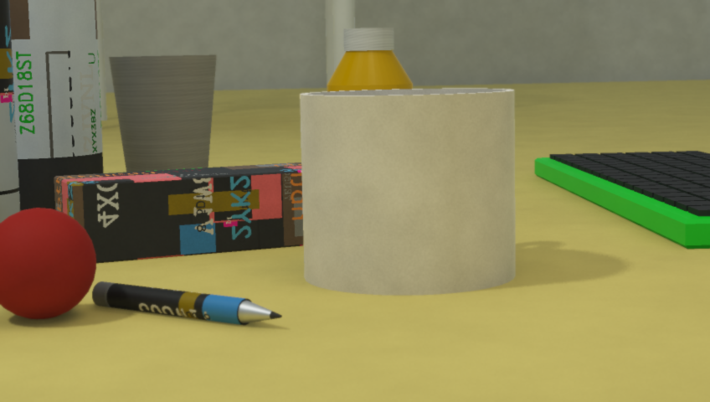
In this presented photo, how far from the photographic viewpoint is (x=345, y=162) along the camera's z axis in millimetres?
474

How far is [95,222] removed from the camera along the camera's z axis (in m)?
0.559

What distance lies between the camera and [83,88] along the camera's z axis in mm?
682

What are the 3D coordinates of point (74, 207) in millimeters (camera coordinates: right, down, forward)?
(-127, 3, 554)

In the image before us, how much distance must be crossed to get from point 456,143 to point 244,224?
15.4 centimetres

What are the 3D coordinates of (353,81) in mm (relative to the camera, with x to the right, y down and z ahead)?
(-1, -69, 715)

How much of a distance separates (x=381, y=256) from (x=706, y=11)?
356.5cm

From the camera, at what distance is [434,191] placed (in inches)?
18.39

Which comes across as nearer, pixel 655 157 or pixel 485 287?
pixel 485 287

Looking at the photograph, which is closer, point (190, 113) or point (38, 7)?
point (38, 7)

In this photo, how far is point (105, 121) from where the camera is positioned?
1933 mm

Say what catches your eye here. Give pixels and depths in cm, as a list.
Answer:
- mug [409, 190]: 46.7 cm
- pen [180, 303]: 43.4 cm

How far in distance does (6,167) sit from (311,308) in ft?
0.727

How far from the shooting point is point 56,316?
1.441ft

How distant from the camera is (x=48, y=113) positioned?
26.29 inches

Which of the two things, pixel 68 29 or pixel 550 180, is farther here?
pixel 550 180

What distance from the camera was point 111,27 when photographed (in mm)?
3731

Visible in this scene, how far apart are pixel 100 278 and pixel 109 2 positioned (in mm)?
3323
